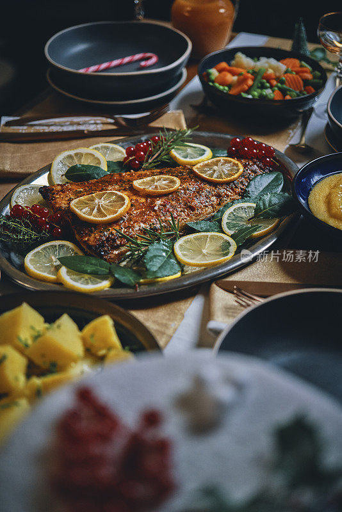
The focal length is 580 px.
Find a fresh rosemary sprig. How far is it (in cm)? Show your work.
Pixel: (149, 238)
Edge pixels: (125, 255), (179, 224)
Size in pixels = sqrt((179 - 125)^2 + (255 - 224)^2) = 62 px
Real size ≈ 6.0 cm
Depth = focal length * real size / size in pixels = 580 * 6.0 / 62 = 56.1 cm
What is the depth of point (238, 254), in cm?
54.2
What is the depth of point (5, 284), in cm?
53.8
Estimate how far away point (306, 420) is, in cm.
35.5
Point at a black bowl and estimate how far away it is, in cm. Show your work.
Pixel: (118, 47)
Edge pixels: (47, 58), (188, 57)
Size in pixels = sqrt((188 - 47)^2 + (58 - 57)^2) = 141 px
Real size ≈ 20.9 cm
Depth = focal length * real size / size in pixels = 580 * 20.9 / 141 = 86.0 cm
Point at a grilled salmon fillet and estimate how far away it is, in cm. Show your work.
Pixel: (145, 205)
Edge pixels: (68, 219), (269, 169)
Size in pixels = sqrt((269 - 68)^2 + (219 - 169)^2) = 207 px
Real size ≈ 21.6 cm
Depth = focal length * real size / size in pixels = 580 * 21.6 / 207 = 60.5 cm
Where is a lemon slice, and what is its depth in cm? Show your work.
Pixel: (204, 249)
Edge pixels: (174, 251), (236, 247)
Size in pixels = sqrt((236 - 174)^2 + (251 - 247)^2) = 62 px
Real size ≈ 5.9 cm
Depth = focal length * real size / size in pixels = 580 * 5.9 / 62 = 55.2 cm
